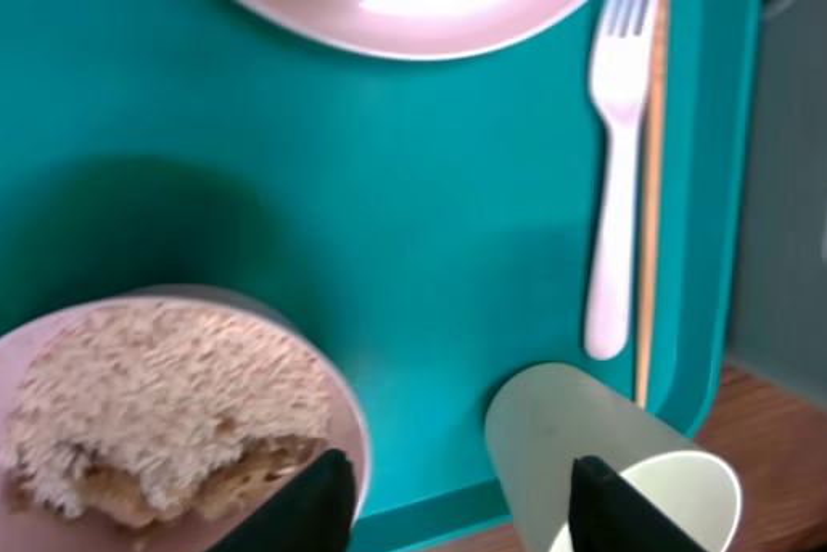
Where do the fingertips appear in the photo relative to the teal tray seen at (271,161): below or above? Below
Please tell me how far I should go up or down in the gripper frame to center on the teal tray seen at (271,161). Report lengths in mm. 34 mm up
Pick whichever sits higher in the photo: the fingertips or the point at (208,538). The fingertips
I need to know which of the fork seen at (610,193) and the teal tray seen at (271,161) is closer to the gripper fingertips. The teal tray
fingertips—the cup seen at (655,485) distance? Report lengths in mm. 127 mm
